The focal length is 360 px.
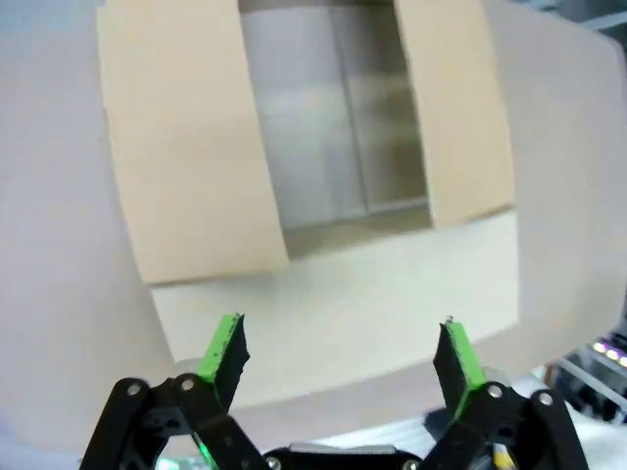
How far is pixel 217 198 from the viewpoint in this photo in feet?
0.785

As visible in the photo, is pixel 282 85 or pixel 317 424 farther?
pixel 317 424

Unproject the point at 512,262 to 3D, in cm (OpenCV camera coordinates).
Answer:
(20.0, 2.3, 32.0)

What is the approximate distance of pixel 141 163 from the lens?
24.0 cm

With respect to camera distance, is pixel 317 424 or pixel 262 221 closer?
pixel 262 221

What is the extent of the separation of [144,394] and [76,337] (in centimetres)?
37.5

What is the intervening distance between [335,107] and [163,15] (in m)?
0.208

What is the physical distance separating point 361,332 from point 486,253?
141mm

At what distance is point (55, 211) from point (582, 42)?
2.702 ft

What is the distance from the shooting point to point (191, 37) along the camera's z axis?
8.36 inches

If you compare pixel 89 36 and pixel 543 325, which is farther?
pixel 543 325

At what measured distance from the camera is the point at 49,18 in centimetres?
27.5

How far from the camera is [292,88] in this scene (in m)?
0.354

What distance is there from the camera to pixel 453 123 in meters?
0.259

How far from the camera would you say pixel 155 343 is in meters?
0.382

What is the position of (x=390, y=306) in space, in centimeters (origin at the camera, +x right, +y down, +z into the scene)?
(6.6, 5.8, 30.1)

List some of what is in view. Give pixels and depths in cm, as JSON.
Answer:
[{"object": "box", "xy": [332, 166], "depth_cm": 37.8}]

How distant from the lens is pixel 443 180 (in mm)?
260
